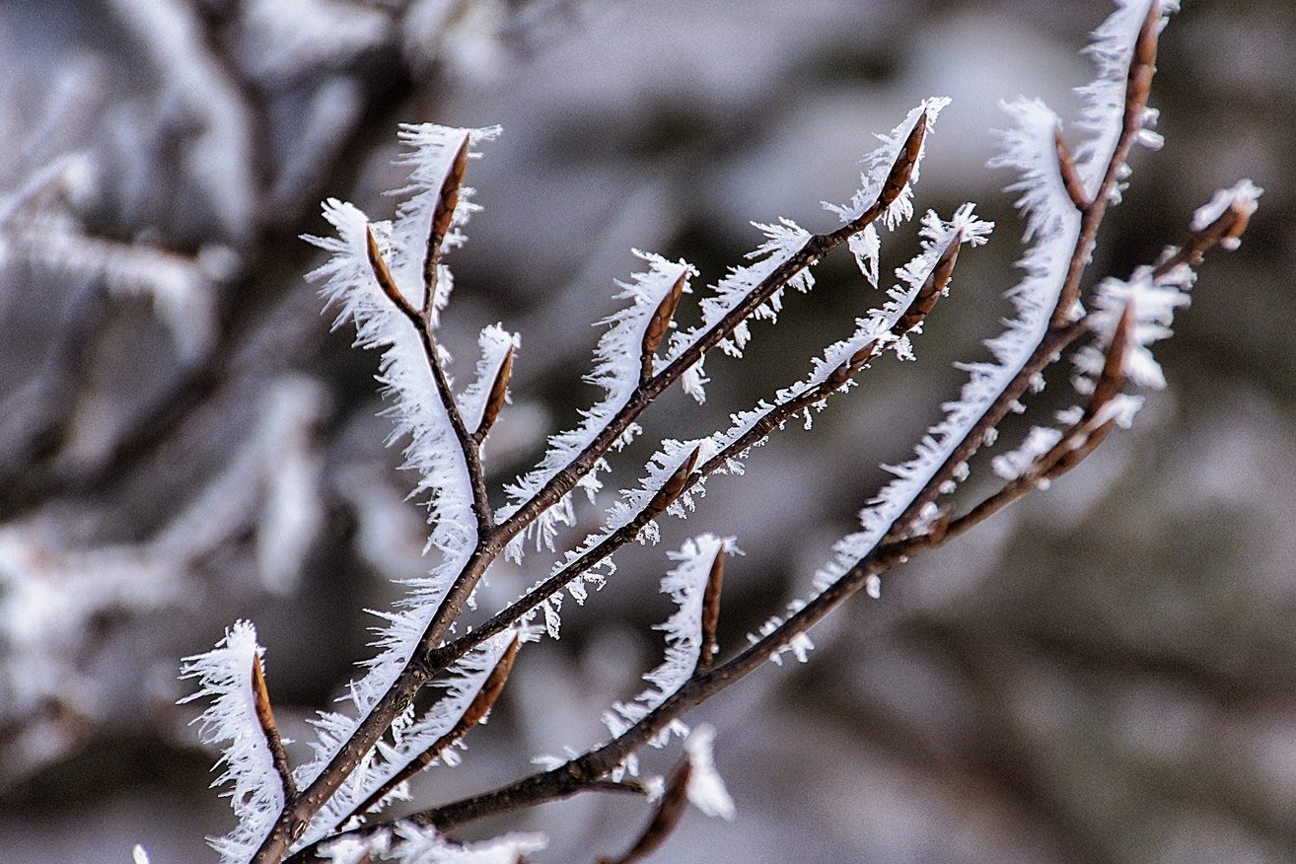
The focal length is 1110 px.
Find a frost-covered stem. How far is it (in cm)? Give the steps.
Position in the image: (704, 473)
Edges: (430, 665), (958, 252)
Size in pixels = √((958 - 430)² + (665 - 252)²) = 670 px
True size ≈ 10.0 cm
Depth = focal length · true size / size in pixels = 1110 · 10.0 / 670 = 16.6 cm
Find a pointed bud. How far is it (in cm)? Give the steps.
Position in the image: (443, 219)
Edges: (424, 312), (465, 136)
Size in pixels = √((465 - 424)² + (312 - 136)²) = 181 px
True size ≈ 2.5 cm
Depth = focal length · true size / size in pixels = 1110 · 2.5 / 181 = 15.3 cm
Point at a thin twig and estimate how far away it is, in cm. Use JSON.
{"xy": [628, 858], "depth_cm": 15.8}
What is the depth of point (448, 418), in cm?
16.6
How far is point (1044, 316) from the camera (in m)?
0.16
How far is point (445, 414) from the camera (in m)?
0.17
